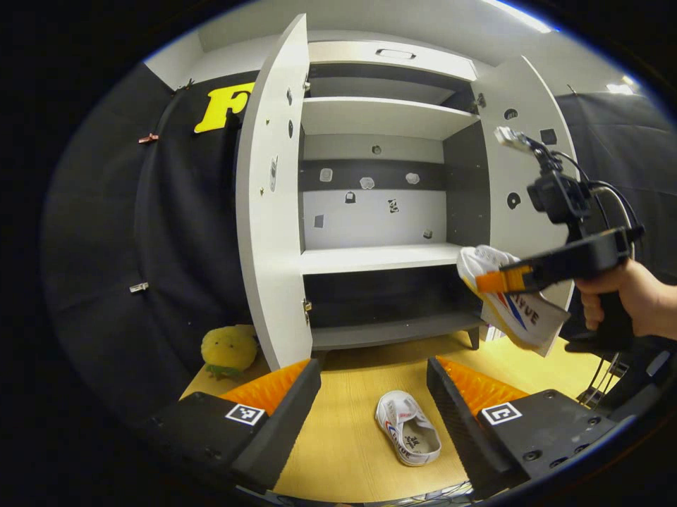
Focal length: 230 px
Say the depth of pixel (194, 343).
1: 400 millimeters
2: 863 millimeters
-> 2
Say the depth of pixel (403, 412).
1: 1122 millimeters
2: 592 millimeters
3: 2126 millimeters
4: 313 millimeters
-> 4
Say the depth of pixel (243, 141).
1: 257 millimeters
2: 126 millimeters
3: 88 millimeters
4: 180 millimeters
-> 4
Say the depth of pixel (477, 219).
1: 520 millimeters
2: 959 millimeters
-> 1
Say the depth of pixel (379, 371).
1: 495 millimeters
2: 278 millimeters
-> 1
